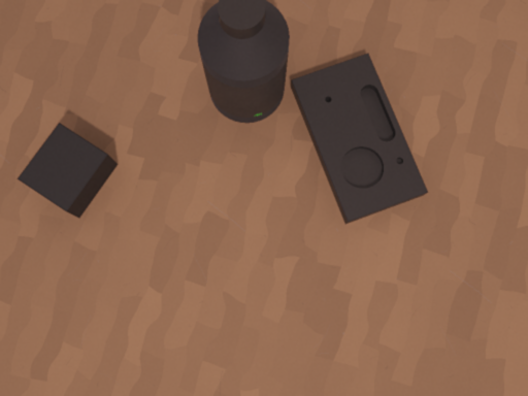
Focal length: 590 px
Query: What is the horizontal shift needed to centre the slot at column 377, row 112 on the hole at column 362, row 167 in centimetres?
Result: 4.8 cm
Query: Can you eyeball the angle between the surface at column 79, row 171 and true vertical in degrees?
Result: 90°
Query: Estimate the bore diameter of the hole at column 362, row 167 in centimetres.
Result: 3.5 cm
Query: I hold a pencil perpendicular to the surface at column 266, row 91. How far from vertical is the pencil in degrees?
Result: 90°
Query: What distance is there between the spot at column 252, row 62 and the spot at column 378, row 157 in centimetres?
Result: 14.4 cm
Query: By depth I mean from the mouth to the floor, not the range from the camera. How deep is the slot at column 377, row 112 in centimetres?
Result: 0.8 cm
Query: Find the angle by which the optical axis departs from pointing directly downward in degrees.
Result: 11°
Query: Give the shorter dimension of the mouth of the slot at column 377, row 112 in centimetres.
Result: 1.5 cm
